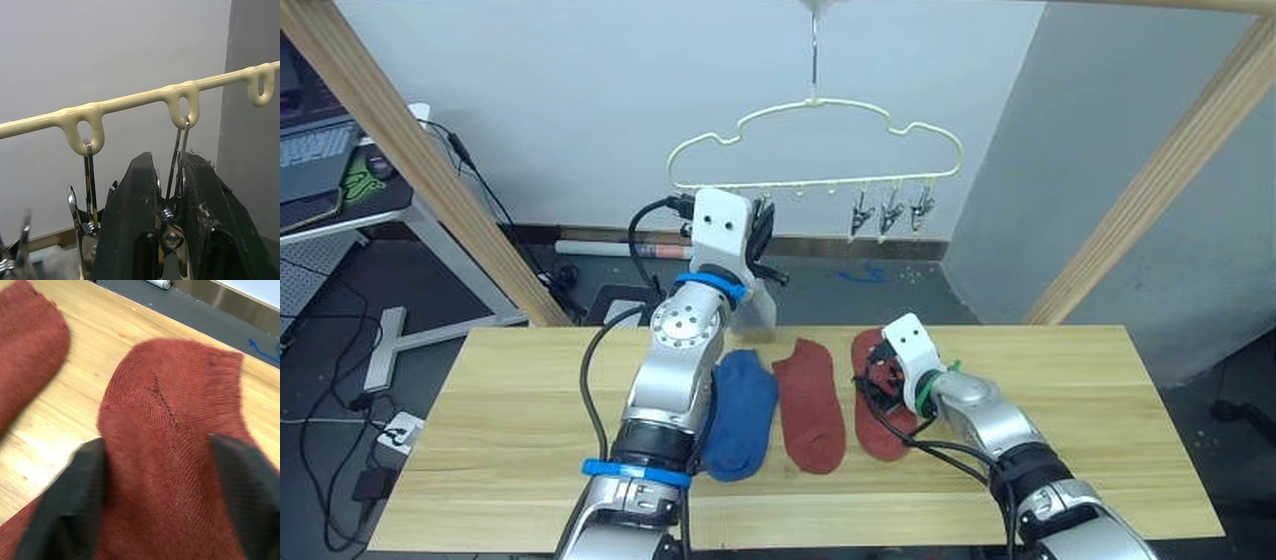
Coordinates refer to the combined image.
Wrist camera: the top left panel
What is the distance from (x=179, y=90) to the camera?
0.357 ft

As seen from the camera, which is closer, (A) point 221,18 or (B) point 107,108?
(B) point 107,108

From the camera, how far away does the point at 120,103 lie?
0.105m

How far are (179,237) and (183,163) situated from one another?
0.027 m

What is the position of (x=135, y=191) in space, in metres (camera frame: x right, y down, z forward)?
(-0.001, 0.016, 0.072)

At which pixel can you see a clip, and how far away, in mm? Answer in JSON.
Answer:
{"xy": [171, 230], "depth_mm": 85}

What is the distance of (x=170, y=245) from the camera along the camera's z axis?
8.5cm

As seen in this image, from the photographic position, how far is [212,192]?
0.070 meters

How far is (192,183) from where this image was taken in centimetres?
7.6

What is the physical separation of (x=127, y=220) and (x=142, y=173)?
21mm

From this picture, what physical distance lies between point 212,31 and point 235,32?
80mm

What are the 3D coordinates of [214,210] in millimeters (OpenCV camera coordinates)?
(21, 20, 64)

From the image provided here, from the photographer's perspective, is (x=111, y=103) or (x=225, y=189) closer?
(x=225, y=189)

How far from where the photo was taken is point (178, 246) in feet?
0.274

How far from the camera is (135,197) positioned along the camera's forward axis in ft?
0.227

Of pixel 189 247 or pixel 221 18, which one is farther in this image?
pixel 221 18

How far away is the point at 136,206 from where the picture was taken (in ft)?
0.218

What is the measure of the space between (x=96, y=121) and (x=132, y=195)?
0.150 feet
